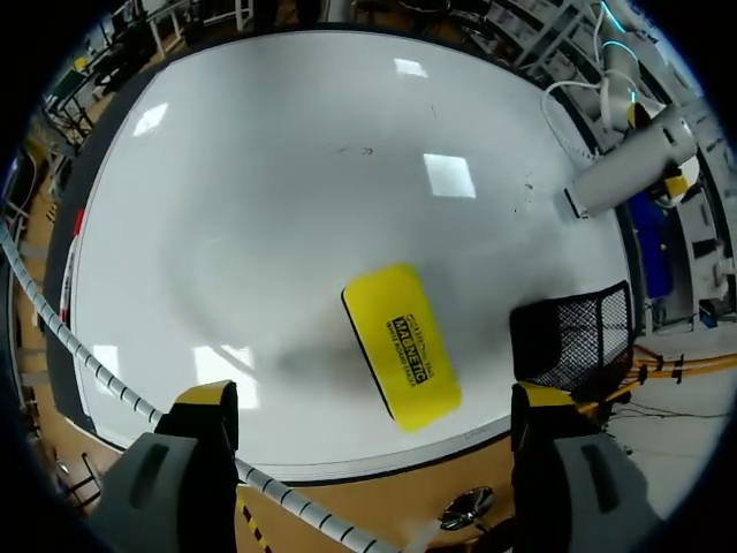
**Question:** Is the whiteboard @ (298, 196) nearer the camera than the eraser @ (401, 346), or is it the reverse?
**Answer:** the eraser

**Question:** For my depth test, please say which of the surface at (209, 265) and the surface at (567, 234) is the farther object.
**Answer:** the surface at (567, 234)

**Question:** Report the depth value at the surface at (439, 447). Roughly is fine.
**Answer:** about 17 cm

